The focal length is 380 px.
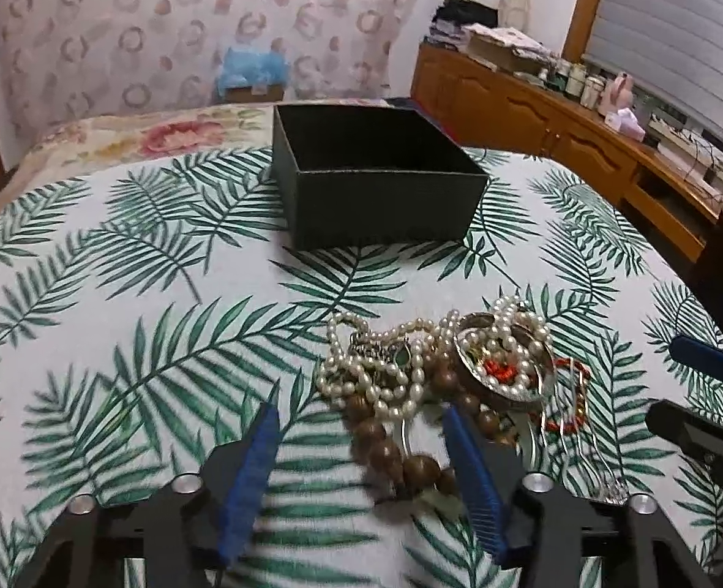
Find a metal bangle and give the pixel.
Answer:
(505,389)

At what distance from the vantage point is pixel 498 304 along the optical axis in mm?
218

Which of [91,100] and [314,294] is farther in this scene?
[91,100]

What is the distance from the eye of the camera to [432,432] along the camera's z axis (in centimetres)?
16.3

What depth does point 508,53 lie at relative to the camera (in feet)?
4.51

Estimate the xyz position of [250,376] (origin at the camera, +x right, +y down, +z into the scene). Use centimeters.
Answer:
(-5.3, 3.9, 17.0)

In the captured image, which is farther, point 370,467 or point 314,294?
point 314,294

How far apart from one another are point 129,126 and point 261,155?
1075 mm

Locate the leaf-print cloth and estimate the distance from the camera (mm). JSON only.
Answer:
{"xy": [119, 328], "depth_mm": 175}

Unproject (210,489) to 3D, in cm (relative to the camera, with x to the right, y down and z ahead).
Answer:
(-3.4, 4.4, 7.2)

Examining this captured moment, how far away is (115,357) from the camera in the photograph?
16.2 cm

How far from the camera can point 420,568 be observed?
0.12 metres

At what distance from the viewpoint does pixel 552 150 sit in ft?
4.33

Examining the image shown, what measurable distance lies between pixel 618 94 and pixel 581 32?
1.844 ft

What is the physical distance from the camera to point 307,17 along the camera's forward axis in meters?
1.60

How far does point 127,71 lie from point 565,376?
2.15 meters

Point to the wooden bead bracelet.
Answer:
(395, 451)

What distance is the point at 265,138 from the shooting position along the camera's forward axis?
102.8 cm

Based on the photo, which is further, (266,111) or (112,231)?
(266,111)

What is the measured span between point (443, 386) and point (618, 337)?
167mm
